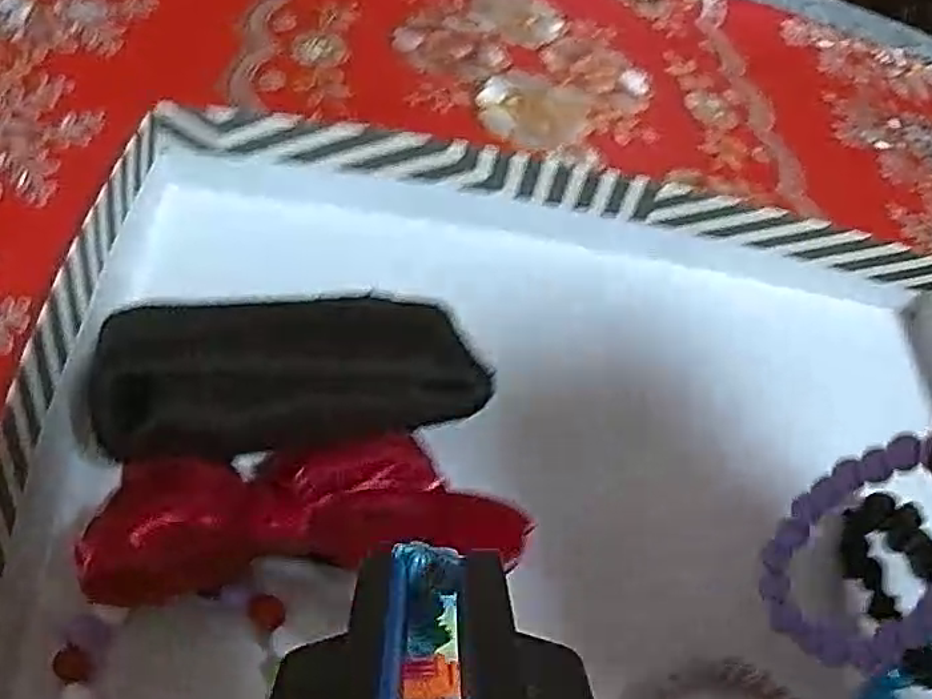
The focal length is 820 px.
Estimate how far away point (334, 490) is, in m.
0.205
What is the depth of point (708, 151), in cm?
37.2
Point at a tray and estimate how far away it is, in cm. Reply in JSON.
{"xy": [689, 352], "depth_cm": 28.5}
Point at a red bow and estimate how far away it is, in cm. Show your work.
Location: (185, 526)
Endpoints: (79, 539), (487, 496)
Size in the image = √((487 − 79)² + (539 − 496)²) = 410 px
Physical size ≈ 10.2 cm
Distance = focal length × physical size / size in the image = 820 × 10.2 / 410 = 20.4 cm
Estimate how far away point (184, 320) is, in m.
0.206
